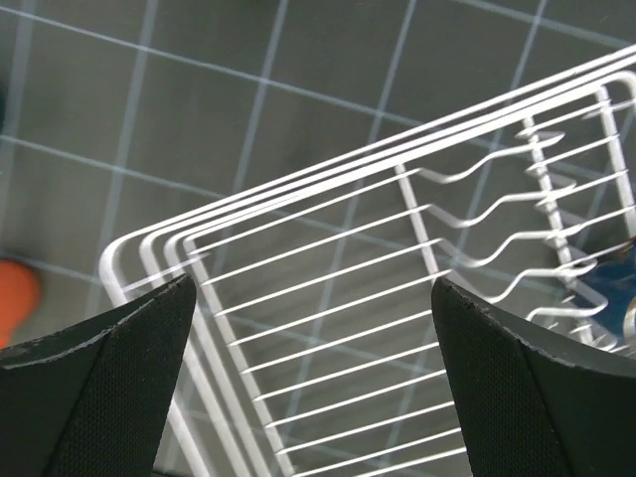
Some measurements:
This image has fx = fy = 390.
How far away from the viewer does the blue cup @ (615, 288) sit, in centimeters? 29.2
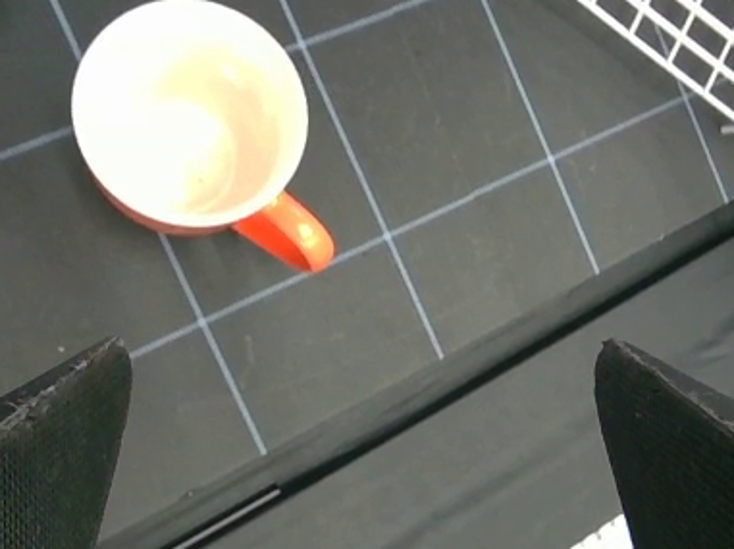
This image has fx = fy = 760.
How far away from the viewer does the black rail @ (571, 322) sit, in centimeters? 43.2
